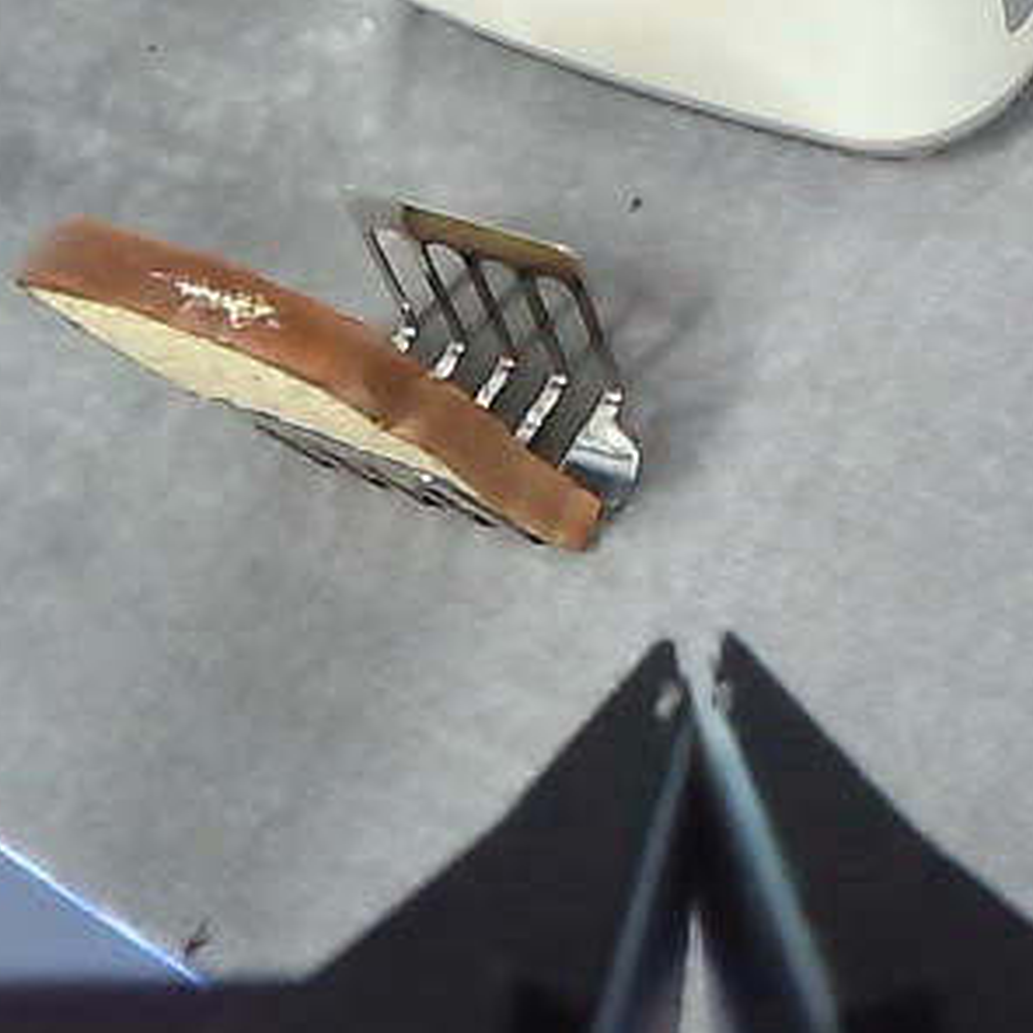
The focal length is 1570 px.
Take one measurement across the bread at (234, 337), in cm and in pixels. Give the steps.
Actual span ≈ 16.1 cm
Endpoints: (37, 250), (598, 499)
Span in pixels = √((598 - 37)² + (499 - 250)²) = 614 px
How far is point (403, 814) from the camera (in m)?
0.427
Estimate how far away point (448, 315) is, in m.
0.478
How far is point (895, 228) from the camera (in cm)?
47.6
